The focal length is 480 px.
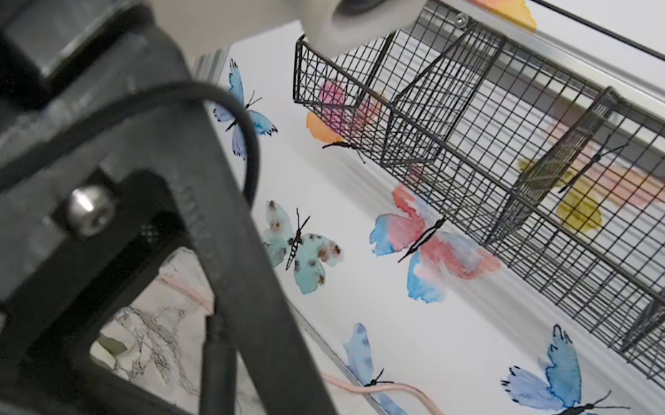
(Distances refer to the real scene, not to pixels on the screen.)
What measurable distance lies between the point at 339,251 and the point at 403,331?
0.412 feet

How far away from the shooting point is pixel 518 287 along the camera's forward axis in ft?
1.736

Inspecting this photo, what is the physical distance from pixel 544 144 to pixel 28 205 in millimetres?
491

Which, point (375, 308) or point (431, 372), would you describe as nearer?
point (431, 372)

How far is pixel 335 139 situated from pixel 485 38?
20.8cm

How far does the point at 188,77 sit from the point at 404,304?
0.552 m

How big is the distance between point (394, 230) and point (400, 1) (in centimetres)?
49.0

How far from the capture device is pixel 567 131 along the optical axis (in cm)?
48.2

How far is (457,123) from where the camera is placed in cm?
52.5

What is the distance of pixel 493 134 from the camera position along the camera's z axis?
0.511m

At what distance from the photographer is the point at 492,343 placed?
544 millimetres

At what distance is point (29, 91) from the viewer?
0.204 feet

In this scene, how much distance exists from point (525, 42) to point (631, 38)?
0.077m

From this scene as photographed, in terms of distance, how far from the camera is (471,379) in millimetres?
557

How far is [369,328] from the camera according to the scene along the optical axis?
2.053ft

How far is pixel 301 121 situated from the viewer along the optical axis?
67.3cm

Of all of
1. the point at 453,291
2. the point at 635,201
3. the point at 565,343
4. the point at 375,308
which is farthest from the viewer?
the point at 375,308

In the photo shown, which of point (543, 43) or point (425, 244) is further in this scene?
point (425, 244)

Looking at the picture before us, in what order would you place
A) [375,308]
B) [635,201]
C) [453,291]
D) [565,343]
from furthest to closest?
1. [375,308]
2. [453,291]
3. [565,343]
4. [635,201]

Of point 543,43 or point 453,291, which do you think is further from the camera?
point 453,291

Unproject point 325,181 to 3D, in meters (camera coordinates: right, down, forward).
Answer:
(-0.014, -0.031, 0.654)

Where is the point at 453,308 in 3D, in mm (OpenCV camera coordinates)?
(131, 109, 566)

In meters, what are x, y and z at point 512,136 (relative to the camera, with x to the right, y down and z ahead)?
(0.165, -0.061, 0.503)
